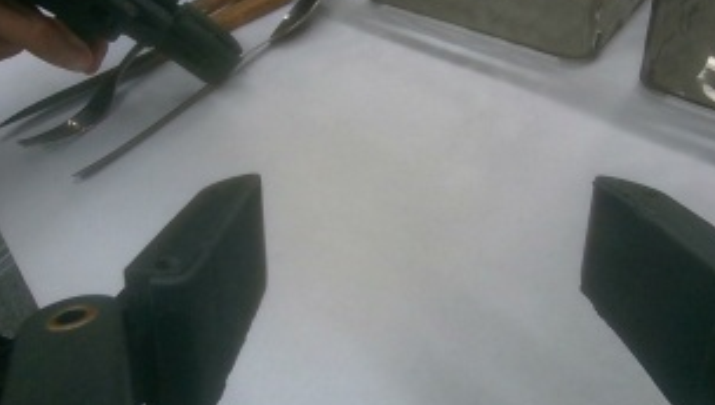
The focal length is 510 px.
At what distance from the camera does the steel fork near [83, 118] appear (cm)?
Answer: 31.1 centimetres from the camera.
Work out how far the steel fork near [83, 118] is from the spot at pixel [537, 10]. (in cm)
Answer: Around 26.4 centimetres.
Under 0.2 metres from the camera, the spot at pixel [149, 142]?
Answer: nope
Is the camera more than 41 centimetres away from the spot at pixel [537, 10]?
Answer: nope
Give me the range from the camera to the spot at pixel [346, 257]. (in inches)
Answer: Roughly 8.0 inches from the viewpoint.
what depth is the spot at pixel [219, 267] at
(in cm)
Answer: Its depth is about 7.5 centimetres.
